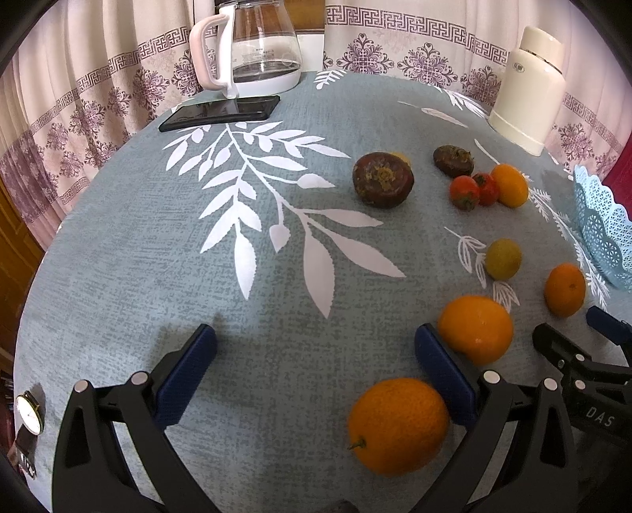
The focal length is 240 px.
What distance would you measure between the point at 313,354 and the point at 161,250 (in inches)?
4.74

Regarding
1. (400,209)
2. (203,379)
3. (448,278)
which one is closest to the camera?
(203,379)

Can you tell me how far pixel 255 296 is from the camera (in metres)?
0.125

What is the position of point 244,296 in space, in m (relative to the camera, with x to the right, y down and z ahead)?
(-0.037, 0.020, 0.125)

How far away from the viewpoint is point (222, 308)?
0.120 metres

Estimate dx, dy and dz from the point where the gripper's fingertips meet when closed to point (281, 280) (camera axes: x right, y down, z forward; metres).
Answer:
(-0.017, -0.023, 0.001)

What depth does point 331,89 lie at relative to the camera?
0.327 meters

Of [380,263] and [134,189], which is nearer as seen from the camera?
[380,263]

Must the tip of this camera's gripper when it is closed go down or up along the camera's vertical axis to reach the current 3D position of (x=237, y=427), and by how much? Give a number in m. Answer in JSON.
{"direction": "down", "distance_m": 0.040}

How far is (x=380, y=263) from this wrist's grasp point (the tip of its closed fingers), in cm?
5.1

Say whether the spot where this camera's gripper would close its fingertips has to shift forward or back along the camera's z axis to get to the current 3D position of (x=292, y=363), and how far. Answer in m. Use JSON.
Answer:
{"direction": "back", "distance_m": 0.026}

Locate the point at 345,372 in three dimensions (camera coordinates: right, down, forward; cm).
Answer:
(1.5, 5.3, 10.2)

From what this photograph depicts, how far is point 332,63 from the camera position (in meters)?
0.405

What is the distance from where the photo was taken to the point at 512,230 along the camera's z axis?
0.513ft

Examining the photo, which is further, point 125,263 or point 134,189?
point 134,189

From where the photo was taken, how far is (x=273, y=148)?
8.41 inches

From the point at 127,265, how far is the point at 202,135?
0.177 metres

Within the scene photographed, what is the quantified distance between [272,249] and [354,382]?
88mm

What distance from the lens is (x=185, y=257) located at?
0.460 feet

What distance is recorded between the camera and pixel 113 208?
0.168 metres

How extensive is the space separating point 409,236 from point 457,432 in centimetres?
12.2

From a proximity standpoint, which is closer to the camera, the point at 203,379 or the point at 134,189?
the point at 203,379

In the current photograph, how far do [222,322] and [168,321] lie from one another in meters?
0.033

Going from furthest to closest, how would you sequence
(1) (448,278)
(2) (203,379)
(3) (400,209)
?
1. (3) (400,209)
2. (1) (448,278)
3. (2) (203,379)

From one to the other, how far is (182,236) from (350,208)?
11.9cm

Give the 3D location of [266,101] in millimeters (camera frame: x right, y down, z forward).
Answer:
(-63, -212, 275)

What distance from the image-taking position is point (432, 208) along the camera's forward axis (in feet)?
0.551
